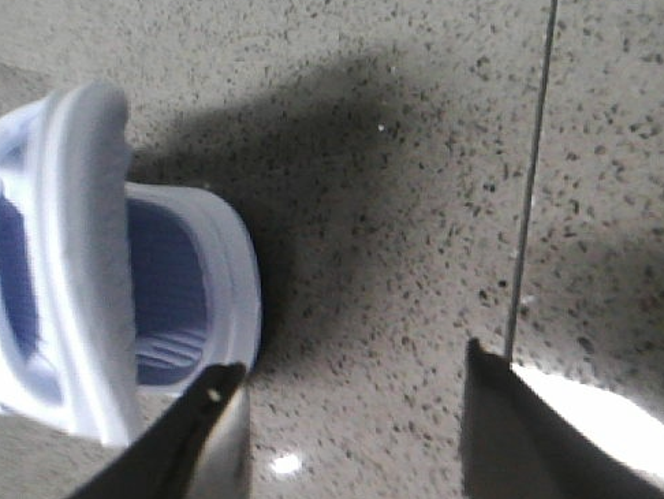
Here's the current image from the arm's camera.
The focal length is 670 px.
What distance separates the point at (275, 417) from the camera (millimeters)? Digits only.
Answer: 241
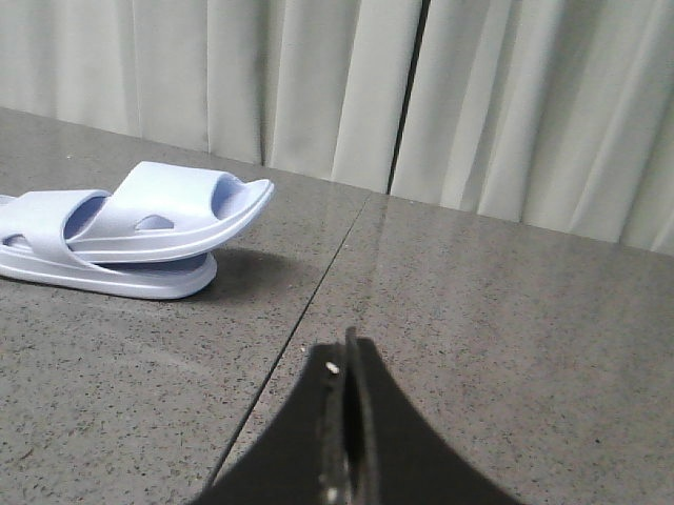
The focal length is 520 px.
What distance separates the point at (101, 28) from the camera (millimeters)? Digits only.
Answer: 778
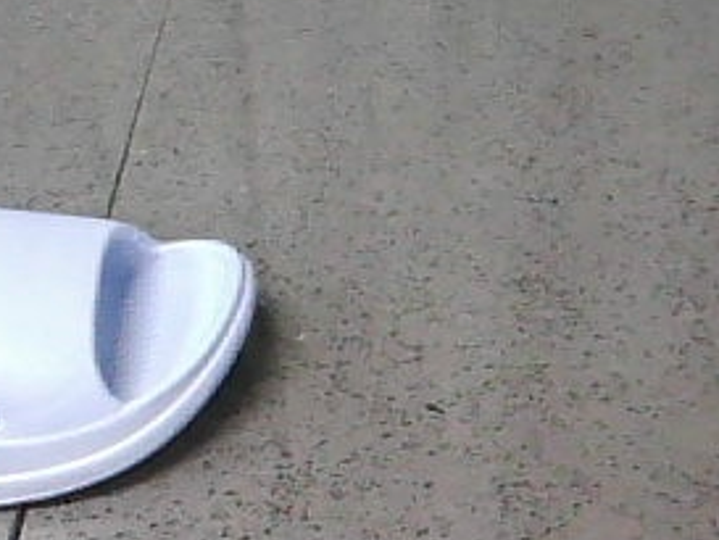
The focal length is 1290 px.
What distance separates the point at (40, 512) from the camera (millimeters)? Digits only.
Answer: 382
